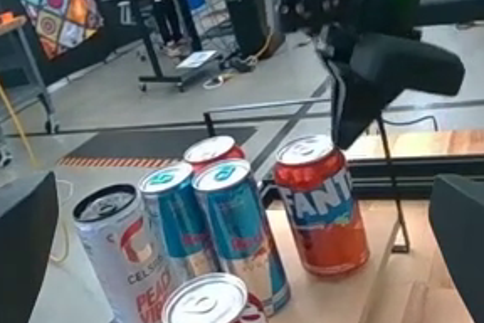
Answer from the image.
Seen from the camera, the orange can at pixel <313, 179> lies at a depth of 46.0 cm.
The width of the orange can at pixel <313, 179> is 5.7 cm.
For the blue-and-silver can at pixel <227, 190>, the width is 4.9 cm.
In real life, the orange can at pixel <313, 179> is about 12.6 cm long.
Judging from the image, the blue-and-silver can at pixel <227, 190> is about 13.8 cm long.
